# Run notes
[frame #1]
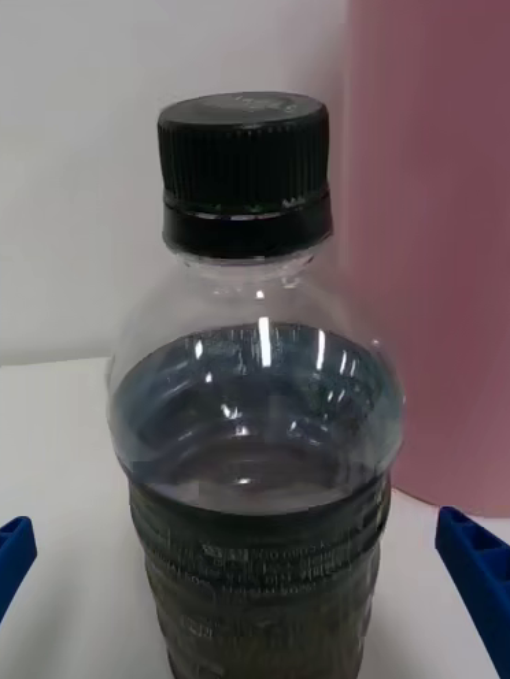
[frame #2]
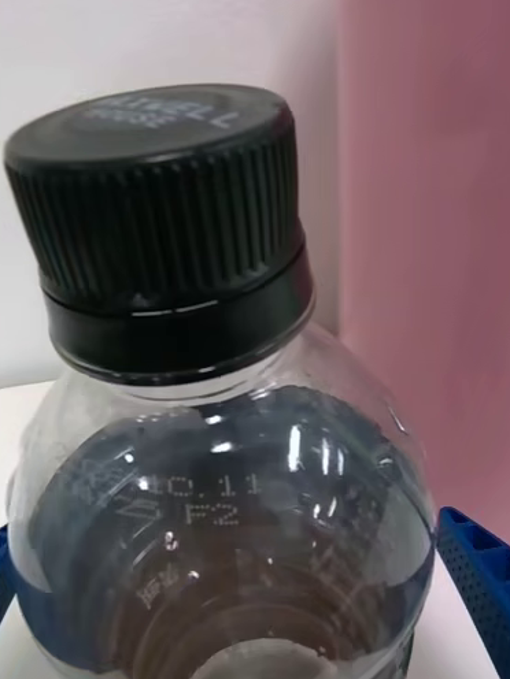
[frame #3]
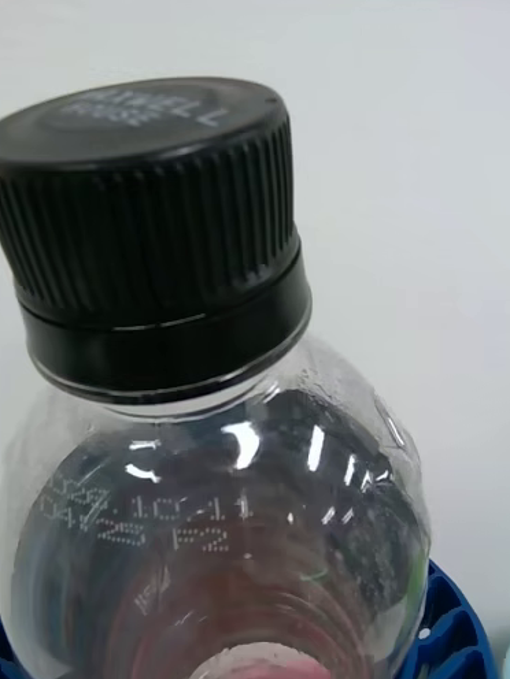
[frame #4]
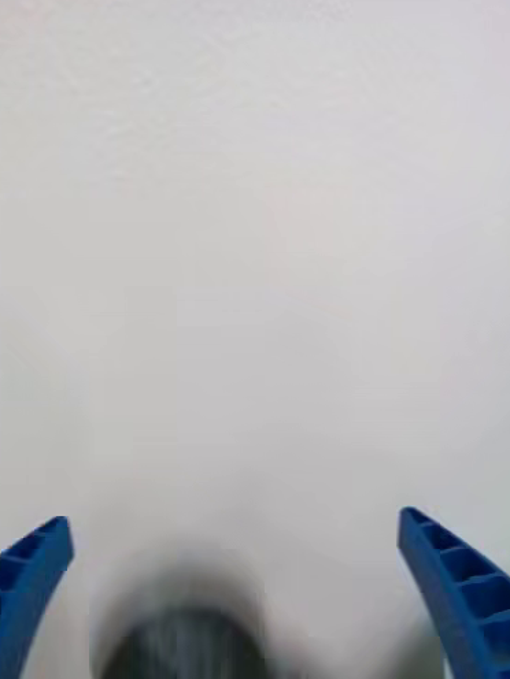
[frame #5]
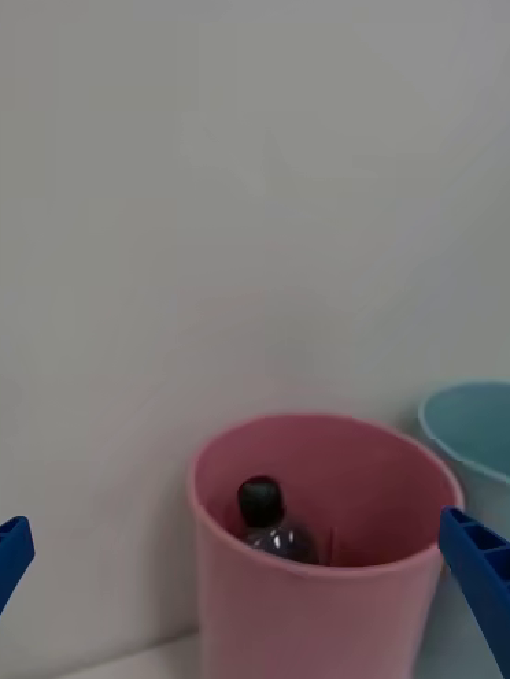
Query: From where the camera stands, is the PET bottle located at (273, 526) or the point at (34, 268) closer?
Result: The point at (34, 268) is closer.
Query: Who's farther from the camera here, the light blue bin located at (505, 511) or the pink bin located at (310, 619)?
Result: The light blue bin is the farther one.
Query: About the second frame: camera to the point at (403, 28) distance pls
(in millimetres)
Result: Estimated at 125 mm.
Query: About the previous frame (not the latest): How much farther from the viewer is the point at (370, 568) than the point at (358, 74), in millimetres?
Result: Around 47 mm, I think.
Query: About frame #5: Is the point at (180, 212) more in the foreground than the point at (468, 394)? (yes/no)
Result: yes
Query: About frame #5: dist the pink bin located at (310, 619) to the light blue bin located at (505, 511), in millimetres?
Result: Around 145 mm.
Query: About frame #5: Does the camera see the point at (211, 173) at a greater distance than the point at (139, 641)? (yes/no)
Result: no
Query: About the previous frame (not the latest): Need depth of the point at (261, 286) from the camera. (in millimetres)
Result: Somewhere near 236 mm.
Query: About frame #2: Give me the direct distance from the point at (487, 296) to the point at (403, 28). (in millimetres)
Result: Straight line: 66 mm.
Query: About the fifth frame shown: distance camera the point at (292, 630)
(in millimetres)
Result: Maybe 274 mm.
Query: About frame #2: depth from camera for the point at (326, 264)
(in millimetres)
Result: About 295 mm.
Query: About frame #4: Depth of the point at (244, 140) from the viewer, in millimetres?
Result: That's 223 mm.
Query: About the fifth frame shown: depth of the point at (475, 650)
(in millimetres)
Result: Maybe 376 mm.
